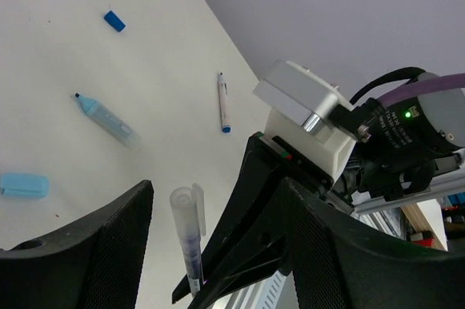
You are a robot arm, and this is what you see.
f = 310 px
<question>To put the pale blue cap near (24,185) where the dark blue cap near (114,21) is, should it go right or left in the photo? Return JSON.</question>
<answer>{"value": "right"}</answer>
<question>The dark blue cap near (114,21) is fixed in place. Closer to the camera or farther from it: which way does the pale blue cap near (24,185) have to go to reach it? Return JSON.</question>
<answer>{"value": "farther"}</answer>
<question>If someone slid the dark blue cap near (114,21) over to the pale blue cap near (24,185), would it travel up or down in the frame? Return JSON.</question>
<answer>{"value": "down"}</answer>
